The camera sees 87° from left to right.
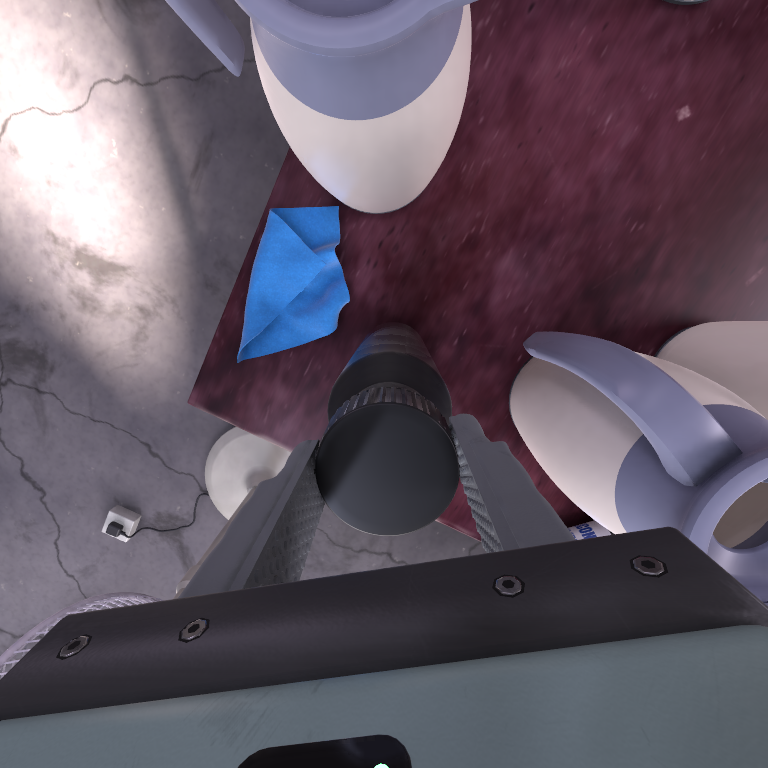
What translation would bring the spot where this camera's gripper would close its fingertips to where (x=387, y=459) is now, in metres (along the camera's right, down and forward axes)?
(-0.001, -0.001, -0.022)

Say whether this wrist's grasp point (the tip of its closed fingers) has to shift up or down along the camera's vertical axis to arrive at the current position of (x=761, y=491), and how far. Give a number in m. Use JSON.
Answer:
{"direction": "down", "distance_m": 0.043}

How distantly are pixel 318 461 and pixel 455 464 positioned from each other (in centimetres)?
5.4

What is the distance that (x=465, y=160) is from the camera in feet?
1.36

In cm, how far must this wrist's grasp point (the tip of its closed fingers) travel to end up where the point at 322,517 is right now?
119.1

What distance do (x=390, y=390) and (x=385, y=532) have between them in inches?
2.33

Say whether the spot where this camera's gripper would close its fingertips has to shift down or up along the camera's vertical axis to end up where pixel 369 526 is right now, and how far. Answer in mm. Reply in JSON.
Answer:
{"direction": "down", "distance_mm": 28}

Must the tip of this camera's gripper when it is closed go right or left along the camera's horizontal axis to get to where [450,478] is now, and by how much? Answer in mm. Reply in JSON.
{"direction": "right", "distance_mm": 25}

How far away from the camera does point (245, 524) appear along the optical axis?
118 mm

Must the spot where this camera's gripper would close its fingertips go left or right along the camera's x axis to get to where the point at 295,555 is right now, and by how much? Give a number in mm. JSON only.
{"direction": "left", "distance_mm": 29}

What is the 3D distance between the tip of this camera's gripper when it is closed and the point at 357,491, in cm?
2.6

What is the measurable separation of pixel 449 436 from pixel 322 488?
55 mm

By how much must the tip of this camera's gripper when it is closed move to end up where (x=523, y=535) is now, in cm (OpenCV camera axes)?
(2.9, 0.2, -9.4)

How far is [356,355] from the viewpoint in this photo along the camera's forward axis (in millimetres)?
265

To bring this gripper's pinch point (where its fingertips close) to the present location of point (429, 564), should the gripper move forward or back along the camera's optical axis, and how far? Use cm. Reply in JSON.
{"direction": "back", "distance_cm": 11.3}

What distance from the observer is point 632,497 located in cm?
24.5

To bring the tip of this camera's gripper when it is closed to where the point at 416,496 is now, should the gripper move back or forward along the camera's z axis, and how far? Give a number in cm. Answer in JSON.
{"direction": "back", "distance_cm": 1.9}

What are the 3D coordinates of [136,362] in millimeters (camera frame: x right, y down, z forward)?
(-727, -63, 1195)

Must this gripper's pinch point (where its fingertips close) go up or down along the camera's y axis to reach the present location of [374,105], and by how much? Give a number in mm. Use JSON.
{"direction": "up", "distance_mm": 172}

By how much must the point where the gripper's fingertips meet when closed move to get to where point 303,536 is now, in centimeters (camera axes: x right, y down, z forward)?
(-2.9, 2.1, -4.6)
